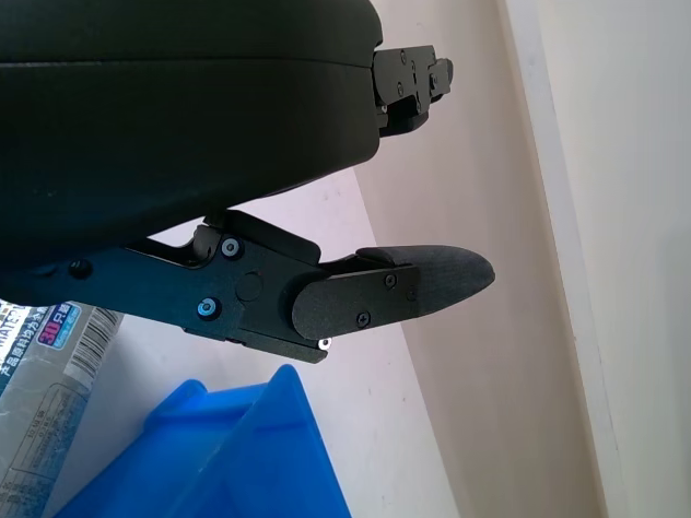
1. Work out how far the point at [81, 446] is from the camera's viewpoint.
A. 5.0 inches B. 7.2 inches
B.
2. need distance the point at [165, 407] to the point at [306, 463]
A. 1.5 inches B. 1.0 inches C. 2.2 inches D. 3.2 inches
D.
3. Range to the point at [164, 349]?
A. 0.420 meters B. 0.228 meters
B.
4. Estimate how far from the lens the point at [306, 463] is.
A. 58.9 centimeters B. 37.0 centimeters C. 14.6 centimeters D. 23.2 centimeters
D.
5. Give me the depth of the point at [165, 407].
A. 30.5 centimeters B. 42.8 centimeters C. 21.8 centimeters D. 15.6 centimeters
C.
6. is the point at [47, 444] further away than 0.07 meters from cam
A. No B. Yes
B.
